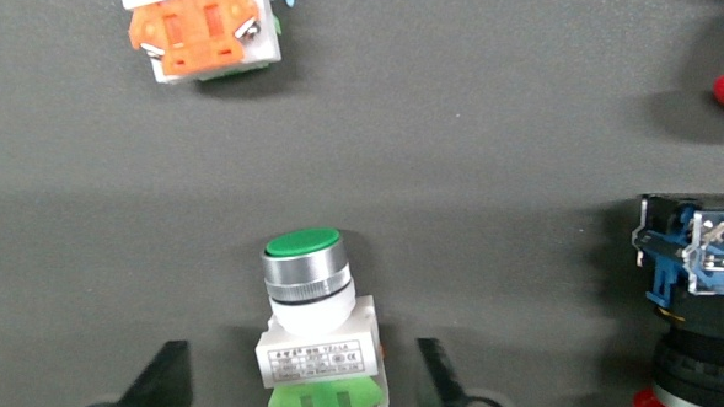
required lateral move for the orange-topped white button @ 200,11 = left
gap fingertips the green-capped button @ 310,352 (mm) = 23
